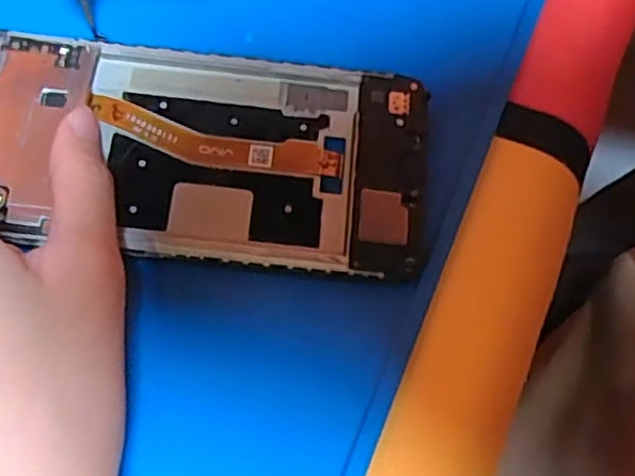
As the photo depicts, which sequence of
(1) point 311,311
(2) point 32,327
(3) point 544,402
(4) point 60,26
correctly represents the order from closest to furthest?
(2) point 32,327, (1) point 311,311, (4) point 60,26, (3) point 544,402

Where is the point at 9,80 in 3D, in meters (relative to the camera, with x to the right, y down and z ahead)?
(-0.096, -0.049, 0.209)

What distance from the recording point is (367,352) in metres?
0.198

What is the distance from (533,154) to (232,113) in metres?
0.099

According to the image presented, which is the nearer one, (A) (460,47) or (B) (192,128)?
(B) (192,128)

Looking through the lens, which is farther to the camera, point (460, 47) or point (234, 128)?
point (460, 47)

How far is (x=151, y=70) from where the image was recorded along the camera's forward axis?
0.723ft

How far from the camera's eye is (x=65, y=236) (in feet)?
0.554

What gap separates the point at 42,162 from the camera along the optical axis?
202mm

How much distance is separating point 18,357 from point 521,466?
0.993 feet

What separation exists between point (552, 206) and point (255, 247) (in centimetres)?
10.2

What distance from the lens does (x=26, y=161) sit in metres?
0.201

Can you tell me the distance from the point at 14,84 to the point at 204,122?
60mm

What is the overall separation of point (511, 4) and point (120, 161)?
148 mm

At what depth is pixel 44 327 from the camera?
0.154 metres

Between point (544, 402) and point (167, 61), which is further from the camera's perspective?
point (544, 402)

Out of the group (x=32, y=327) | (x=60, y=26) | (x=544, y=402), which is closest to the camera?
(x=32, y=327)

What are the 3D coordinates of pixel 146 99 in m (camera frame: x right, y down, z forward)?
(-0.055, -0.044, 0.217)

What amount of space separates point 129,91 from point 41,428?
0.114 m

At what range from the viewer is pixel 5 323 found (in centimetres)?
14.9

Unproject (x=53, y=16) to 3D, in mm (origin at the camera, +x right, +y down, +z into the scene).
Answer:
(-86, -72, 220)

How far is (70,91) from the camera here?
0.212 m

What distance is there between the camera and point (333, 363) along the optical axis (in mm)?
197
